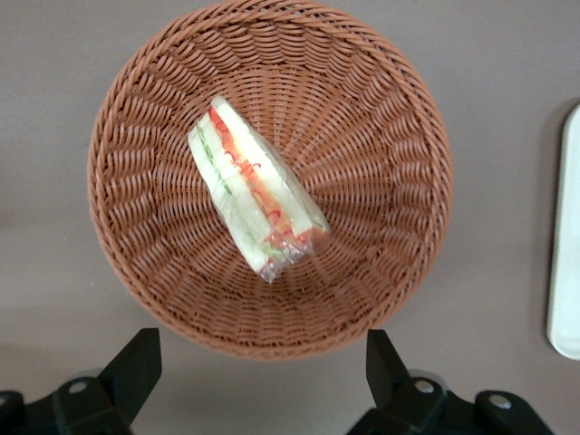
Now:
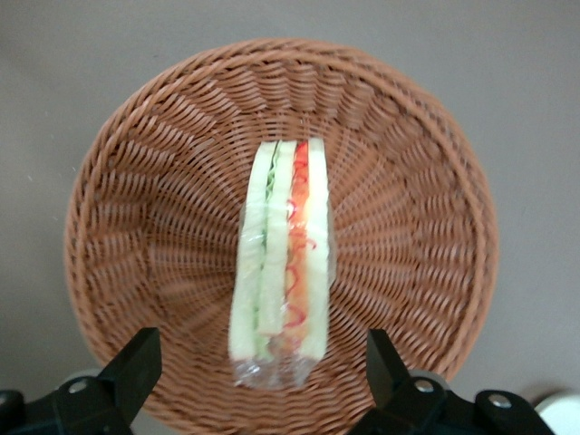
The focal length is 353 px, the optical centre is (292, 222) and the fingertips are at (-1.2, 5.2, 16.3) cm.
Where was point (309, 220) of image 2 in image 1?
[244, 152]
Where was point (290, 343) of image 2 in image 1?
[281, 235]
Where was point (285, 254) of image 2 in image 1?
[245, 186]
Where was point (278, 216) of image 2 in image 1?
[226, 167]
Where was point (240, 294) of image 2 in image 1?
[233, 232]
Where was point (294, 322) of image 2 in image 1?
[276, 220]
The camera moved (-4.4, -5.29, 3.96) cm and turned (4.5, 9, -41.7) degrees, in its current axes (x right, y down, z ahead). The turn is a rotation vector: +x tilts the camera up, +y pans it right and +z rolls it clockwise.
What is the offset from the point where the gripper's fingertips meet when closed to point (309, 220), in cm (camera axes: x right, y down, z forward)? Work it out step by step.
Same point in image 1: (244, 152)
Lens distortion: small
Corrected for the turn = (244, 152) rotated by (-4.5, -9, 41.7) degrees = (242, 143)
Shift in y = 143 - 220 = -77 px
Pixels from centre = 143 - 222 = -79 px
Depth = (focal length * move down - pixels from centre * move ahead) / shift = (353 * (-5.29) - (-79) * 3.96) / (-77) = (-1867.37 - (-312.84)) / (-77) = -1554.53 / (-77) = 20.2 cm
Right of the camera = (x - centre x) * depth / focal length = (309 - 292) * 20.2 / 353 = 1.0 cm
Down from the camera = (y - centre y) * depth / focal length = (220 - 222) * 20.2 / 353 = -0.1 cm
Offset = (right, down, depth) - fingertips = (1.0, -0.1, 20.2) - (-1.2, 5.2, 16.3) = (2.2, -5.3, 3.9) cm
If I closed now, would that point be between the fingertips? no
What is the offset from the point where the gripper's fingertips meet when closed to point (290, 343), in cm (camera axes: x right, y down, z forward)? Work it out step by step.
Same point in image 1: (281, 235)
Lens distortion: small
Corrected for the turn = (281, 235) rotated by (-4.5, -9, 41.7) degrees = (214, 230)
Shift in y = 230 - 343 = -113 px
Pixels from centre = 230 - 222 = 8 px
Depth = (focal length * move down - pixels from centre * move ahead) / shift = (353 * (-5.29) - 8 * 3.96) / (-113) = (-1867.37 - 31.68) / (-113) = -1899.05 / (-113) = 16.8 cm
Right of the camera = (x - centre x) * depth / focal length = (290 - 292) * 16.8 / 353 = -0.1 cm
Down from the camera = (y - centre y) * depth / focal length = (343 - 222) * 16.8 / 353 = 5.8 cm
Offset = (right, down, depth) - fingertips = (-0.1, 5.8, 16.8) - (-1.2, 5.2, 16.3) = (1.1, 0.6, 0.5) cm
If I closed now, would that point be between the fingertips? yes
